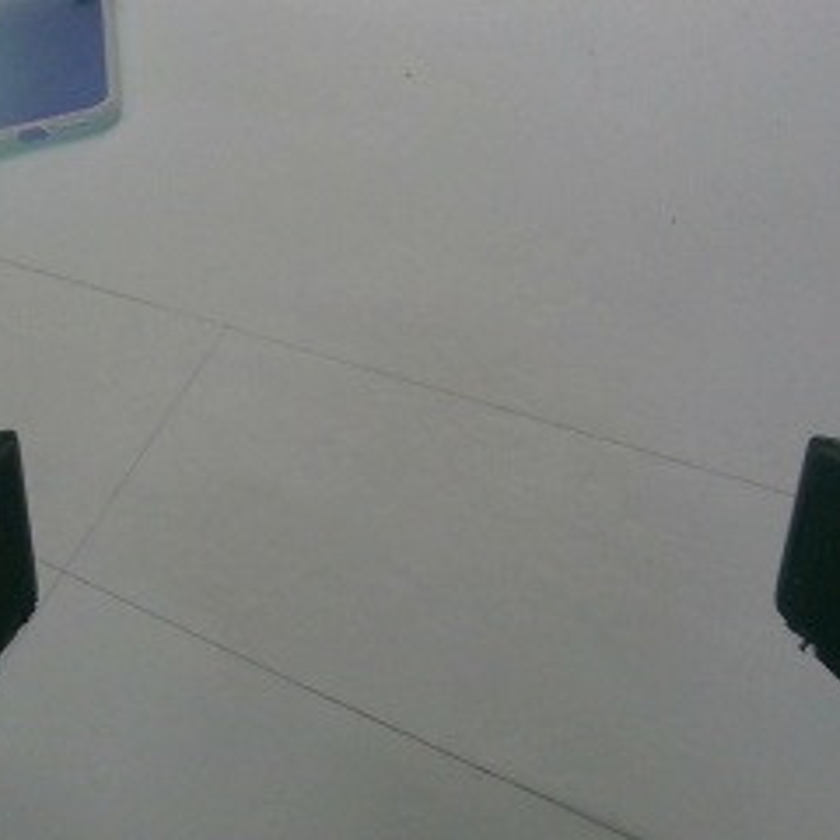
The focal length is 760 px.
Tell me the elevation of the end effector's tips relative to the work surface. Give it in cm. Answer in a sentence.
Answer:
The tool tip's height over the work surface is 9.0 cm.
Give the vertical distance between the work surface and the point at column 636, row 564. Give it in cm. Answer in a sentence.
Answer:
Measured up from the work surface, the point at column 636, row 564 is at 0.0 cm.
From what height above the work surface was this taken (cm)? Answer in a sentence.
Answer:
The camera is 18.8 cm above the work surface.
